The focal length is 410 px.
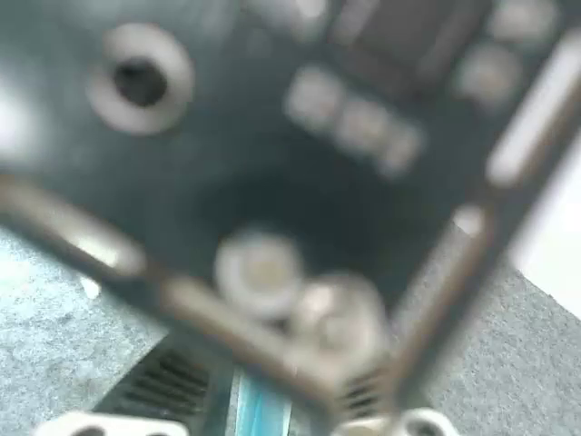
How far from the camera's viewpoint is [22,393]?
264 millimetres

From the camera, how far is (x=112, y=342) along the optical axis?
29.0 centimetres

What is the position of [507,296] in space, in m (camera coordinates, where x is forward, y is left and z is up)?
(0.373, -0.190, -0.070)

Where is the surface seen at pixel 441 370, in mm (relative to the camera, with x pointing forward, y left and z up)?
(319, -111, -117)

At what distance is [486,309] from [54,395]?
0.34 m

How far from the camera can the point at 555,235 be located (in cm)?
40.2

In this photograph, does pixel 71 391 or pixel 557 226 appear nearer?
pixel 71 391

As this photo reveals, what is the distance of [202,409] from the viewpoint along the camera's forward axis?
0.268ft

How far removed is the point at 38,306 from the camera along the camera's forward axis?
29.6 centimetres

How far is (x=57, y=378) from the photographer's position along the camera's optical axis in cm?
27.3

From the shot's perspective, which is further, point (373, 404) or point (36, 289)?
point (36, 289)

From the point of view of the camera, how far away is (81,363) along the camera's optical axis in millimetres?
280

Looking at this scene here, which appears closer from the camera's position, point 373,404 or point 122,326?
point 373,404

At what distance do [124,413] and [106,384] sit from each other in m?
0.23

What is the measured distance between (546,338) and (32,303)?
411 millimetres

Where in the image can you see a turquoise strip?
(263, 409)

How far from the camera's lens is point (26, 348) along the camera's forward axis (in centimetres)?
27.9

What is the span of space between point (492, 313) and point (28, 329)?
1.196 ft
